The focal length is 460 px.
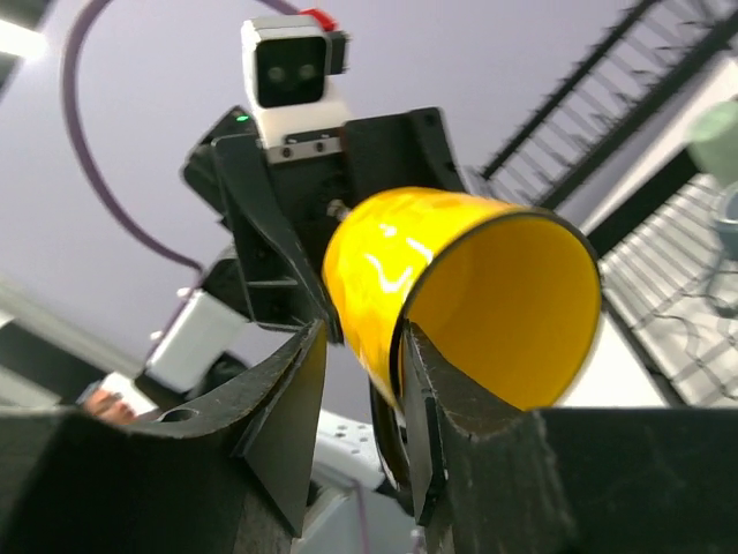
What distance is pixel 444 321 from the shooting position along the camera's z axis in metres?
0.216

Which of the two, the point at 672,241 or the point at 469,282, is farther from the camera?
the point at 672,241

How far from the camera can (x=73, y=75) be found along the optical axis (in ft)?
2.135

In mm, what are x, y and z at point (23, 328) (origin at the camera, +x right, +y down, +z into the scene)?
(-620, 94, 783)

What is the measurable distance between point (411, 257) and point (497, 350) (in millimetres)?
79

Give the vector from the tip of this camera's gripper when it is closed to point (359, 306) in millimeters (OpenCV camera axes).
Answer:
(-1, -7, 17)

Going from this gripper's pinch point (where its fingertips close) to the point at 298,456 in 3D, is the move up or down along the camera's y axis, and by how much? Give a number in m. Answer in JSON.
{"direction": "down", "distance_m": 0.026}

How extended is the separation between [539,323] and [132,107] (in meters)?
0.704

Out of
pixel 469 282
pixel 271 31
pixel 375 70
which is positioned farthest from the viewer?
pixel 375 70

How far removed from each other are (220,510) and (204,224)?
2.382 feet

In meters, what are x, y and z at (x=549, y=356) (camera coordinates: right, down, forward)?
(0.069, 0.033, 0.182)

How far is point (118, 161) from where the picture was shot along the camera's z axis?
2.264ft

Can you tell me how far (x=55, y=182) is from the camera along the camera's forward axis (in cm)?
68.8

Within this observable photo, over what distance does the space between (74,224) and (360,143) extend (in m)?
0.645

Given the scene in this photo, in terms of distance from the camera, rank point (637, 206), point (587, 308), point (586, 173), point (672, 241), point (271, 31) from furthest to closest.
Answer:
point (637, 206) > point (672, 241) > point (586, 173) > point (271, 31) > point (587, 308)

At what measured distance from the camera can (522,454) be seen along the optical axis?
0.126 feet

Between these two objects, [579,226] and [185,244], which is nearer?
[185,244]

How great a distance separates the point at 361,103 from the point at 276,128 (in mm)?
497

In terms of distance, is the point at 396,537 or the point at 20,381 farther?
the point at 20,381

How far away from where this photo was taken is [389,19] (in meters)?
0.688

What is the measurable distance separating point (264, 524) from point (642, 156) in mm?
857

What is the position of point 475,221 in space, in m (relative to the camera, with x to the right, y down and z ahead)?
(0.030, -0.016, 0.137)

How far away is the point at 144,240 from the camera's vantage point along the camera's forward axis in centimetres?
72.2

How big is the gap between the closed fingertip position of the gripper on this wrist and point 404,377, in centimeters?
2.1

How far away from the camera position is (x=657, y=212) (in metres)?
0.612

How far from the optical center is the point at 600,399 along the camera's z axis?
0.535 metres

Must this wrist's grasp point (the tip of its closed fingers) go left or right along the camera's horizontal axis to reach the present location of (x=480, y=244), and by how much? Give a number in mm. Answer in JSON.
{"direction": "right", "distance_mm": 51}
